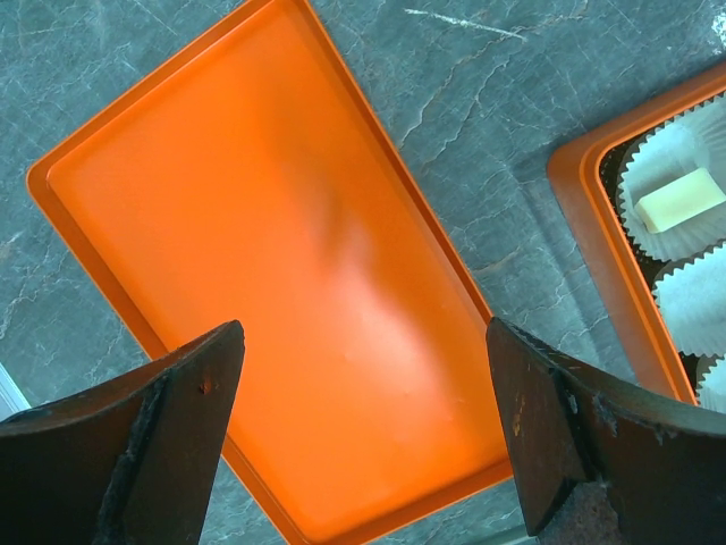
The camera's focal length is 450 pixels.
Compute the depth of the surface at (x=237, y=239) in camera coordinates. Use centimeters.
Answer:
27.7 centimeters
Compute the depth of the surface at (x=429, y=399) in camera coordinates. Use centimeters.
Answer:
29.1 centimeters
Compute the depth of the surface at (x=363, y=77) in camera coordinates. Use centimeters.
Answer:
25.0 centimeters
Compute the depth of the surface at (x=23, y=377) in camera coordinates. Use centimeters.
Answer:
31.0 centimeters
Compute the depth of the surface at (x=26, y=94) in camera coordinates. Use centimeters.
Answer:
26.6 centimeters
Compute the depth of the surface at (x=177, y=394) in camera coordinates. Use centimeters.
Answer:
9.8 centimeters
